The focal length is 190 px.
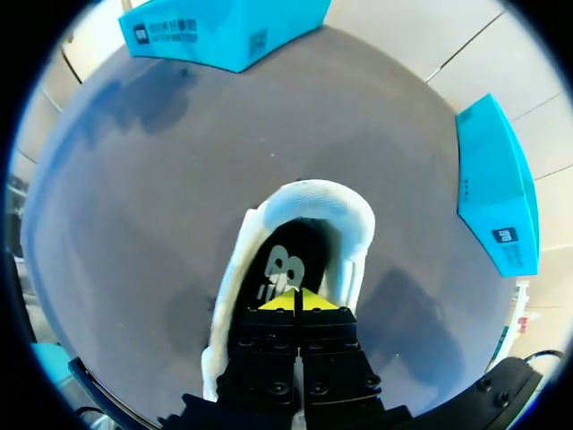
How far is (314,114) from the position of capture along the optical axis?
0.21 m

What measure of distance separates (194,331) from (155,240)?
0.10 metres

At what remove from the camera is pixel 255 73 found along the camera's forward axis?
0.20 meters

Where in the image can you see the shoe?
(304, 210)

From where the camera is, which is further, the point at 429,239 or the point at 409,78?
the point at 409,78

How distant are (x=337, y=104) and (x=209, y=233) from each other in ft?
0.74

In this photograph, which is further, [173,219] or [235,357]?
[173,219]

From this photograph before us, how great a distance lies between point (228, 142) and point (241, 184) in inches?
2.05

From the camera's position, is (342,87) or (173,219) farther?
(342,87)

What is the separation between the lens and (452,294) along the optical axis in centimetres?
21.6

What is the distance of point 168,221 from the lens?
0.512 feet

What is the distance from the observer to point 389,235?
0.20m

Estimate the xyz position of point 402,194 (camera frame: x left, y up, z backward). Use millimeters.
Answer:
(-132, 33, -215)

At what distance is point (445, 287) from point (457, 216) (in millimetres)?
121

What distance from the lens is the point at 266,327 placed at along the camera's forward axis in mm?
72

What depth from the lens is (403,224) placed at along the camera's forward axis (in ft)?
0.69

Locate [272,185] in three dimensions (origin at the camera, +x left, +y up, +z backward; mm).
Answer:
(26, 34, -183)

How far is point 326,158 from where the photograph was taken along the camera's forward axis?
20.0 cm

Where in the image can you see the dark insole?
(286, 260)
